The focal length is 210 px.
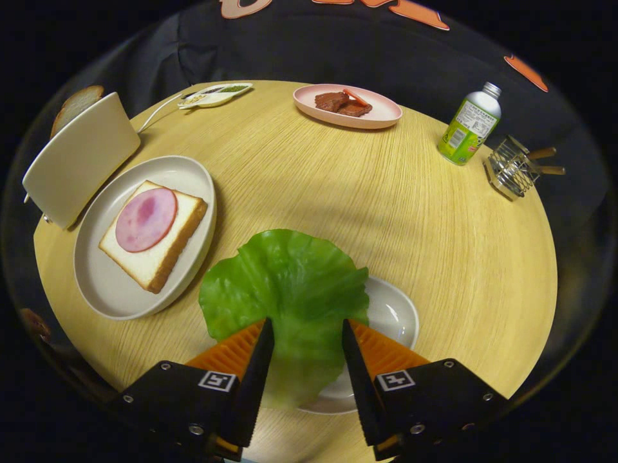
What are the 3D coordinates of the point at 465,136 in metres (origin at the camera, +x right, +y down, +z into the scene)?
(0.228, -0.164, 0.212)

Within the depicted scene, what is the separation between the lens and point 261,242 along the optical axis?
0.152m

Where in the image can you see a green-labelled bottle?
[468,125]

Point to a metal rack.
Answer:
[512, 168]

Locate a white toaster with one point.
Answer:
(81,158)

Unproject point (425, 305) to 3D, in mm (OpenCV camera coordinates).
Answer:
(102, 72, 153)

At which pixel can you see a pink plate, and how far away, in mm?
[377,116], 319 mm

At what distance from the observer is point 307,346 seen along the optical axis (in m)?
0.123

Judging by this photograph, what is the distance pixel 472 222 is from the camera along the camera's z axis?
0.202 m

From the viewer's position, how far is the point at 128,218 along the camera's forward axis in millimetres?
159

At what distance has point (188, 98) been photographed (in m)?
0.362

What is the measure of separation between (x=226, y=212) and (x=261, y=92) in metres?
0.402

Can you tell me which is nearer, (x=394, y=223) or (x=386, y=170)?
(x=394, y=223)

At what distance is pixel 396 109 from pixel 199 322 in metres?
0.463

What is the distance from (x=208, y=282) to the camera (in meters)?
0.140

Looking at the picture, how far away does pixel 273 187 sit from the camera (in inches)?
8.67

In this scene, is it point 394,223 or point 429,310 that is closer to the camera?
point 429,310

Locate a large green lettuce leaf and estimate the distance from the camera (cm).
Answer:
(285, 292), 14.0 cm

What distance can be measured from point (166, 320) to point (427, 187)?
0.325 meters

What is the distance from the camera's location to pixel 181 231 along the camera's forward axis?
160mm

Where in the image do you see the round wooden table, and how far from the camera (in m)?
(341, 186), 0.222 m

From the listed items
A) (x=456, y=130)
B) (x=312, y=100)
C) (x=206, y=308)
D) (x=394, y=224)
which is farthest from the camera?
(x=312, y=100)

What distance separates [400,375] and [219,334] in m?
0.121
